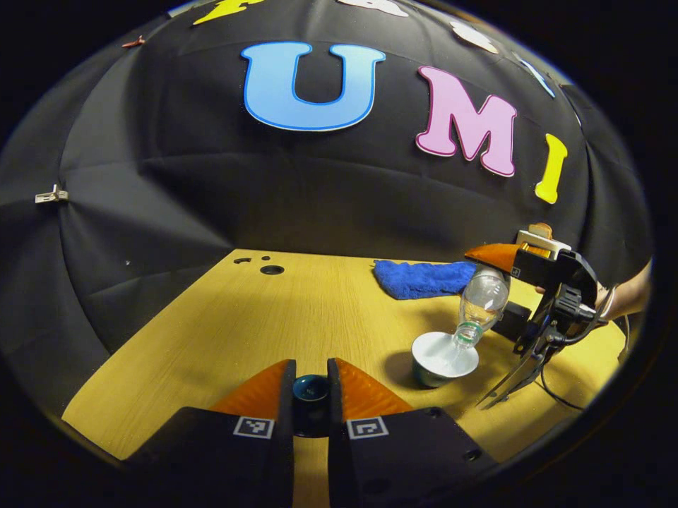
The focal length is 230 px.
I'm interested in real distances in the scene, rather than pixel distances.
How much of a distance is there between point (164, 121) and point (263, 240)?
46.0cm

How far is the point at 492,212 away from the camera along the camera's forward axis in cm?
54.9

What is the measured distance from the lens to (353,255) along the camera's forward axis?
0.60 meters

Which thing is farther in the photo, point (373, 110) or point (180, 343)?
point (373, 110)

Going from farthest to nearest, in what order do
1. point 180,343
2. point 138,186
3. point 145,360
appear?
point 138,186 > point 180,343 > point 145,360

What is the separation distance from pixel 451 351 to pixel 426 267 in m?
0.33

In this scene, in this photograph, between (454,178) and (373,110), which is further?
(454,178)

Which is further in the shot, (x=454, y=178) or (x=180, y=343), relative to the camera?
(x=454, y=178)

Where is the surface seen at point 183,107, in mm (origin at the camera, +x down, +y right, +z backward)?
(-403, -342, -326)

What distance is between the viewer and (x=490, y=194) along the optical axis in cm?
52.0

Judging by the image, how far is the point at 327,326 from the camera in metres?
0.31

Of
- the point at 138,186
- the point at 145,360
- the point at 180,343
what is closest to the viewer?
the point at 145,360

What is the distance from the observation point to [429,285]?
43.8 centimetres

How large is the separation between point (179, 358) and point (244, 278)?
0.27m

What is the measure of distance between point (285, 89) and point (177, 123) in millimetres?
270

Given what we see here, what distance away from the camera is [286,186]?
479 millimetres

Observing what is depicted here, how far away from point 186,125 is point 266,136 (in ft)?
0.69

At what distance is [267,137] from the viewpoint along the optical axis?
411mm

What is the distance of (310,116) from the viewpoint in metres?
0.39

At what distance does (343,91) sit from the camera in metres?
0.37

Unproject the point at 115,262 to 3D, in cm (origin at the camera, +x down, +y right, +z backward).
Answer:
(2.1, -56.3, -36.3)

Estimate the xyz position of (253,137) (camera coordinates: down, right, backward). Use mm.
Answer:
(-291, -176, -407)

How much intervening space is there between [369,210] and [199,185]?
16.36 inches
